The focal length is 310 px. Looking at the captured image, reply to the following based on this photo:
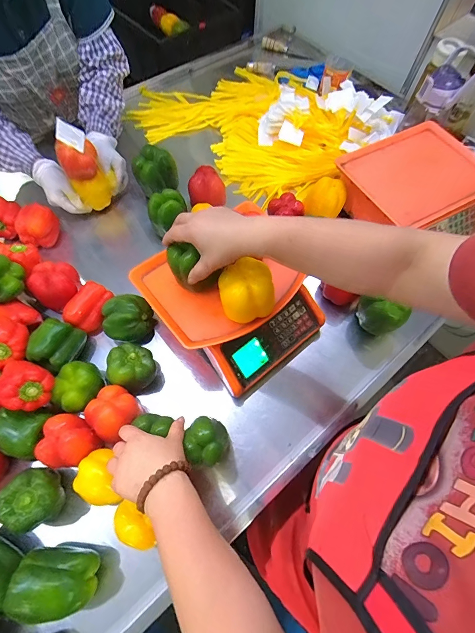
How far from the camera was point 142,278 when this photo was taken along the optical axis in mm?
542

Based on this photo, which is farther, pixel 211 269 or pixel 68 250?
pixel 68 250

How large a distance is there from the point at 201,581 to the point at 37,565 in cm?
25.9

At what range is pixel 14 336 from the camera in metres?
0.526

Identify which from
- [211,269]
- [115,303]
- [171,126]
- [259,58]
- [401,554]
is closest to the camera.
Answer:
[401,554]

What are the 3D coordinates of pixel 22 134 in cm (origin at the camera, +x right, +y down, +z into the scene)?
(-47.9, -40.4, 69.0)

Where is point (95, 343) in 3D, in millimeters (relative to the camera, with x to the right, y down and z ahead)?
(-295, 57, 644)

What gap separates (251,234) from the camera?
38.3 cm

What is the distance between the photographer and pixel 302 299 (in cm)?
59.1

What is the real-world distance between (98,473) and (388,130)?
1.095 meters

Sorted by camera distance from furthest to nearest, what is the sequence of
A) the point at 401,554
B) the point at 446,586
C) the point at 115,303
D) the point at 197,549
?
1. the point at 115,303
2. the point at 197,549
3. the point at 401,554
4. the point at 446,586

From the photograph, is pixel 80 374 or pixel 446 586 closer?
pixel 446 586

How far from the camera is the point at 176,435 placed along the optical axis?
17.63 inches

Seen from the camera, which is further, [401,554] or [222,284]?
[222,284]

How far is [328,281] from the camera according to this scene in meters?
0.418

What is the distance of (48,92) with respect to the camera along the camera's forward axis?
0.730 meters

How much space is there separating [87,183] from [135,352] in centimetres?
42.4

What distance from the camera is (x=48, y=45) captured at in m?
0.651

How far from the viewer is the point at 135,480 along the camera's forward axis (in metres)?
0.386

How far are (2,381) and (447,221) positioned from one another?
892 millimetres

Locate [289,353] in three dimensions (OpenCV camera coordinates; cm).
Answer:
(10.1, 7.1, 59.7)

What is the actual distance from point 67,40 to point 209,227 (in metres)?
0.633

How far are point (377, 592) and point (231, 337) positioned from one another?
34.8 centimetres
